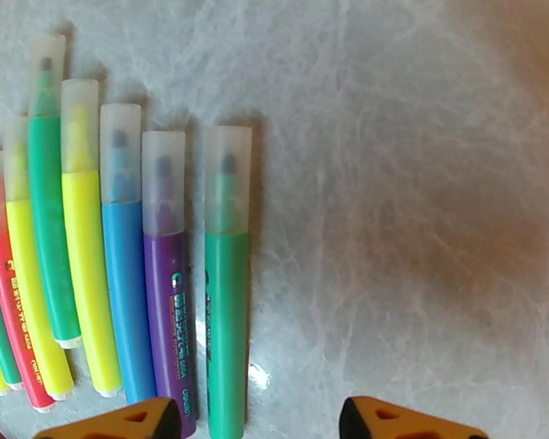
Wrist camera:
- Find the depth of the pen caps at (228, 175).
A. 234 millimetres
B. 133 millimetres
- B.
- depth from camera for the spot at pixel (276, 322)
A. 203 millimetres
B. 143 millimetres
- B.
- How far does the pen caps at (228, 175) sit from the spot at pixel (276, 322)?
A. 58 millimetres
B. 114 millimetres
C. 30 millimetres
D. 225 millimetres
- A.
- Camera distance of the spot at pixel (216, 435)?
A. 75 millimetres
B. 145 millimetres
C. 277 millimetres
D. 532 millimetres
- B.
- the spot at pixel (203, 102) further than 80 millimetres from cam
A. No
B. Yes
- B.
